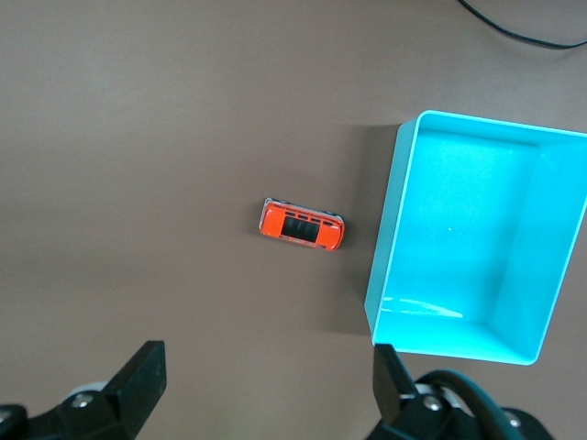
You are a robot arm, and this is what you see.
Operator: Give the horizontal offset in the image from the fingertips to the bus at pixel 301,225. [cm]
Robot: 2.2 cm to the right
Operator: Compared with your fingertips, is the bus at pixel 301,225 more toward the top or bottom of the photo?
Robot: top
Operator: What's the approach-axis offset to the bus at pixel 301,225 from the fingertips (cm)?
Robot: around 33.2 cm
